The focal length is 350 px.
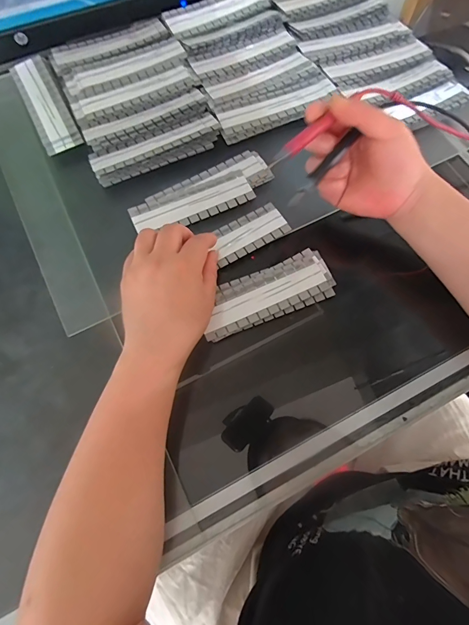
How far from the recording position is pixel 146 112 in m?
0.40

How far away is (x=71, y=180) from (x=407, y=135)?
327 mm

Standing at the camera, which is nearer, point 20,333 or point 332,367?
point 20,333

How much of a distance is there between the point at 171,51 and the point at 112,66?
0.238 ft

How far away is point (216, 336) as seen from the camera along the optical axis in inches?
12.45

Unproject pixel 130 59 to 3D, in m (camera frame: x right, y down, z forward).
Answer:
(-0.124, -0.300, 0.413)

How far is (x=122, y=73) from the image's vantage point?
0.41 m

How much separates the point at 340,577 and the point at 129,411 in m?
0.18

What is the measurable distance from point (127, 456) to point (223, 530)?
4.11 inches

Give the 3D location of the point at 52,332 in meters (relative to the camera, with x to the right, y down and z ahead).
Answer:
(-0.168, 0.019, 0.321)

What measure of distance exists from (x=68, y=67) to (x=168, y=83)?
121 millimetres

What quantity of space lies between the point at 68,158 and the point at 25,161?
0.168 ft

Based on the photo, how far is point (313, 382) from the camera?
2.819 feet

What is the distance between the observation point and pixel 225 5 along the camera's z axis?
1.462ft

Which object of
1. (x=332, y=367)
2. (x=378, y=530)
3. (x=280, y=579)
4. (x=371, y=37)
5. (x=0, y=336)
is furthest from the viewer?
(x=332, y=367)

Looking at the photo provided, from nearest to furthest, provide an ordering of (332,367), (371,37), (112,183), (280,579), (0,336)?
(280,579) → (0,336) → (112,183) → (371,37) → (332,367)

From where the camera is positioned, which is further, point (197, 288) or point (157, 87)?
point (157, 87)

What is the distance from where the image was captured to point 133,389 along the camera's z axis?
0.804 feet

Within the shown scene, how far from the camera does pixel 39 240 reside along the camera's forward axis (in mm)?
353

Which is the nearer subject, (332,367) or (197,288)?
(197,288)

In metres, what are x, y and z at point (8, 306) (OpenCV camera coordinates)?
(-0.218, -0.006, 0.334)

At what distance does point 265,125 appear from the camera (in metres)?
0.39

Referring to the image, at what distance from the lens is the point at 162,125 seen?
1.255 ft
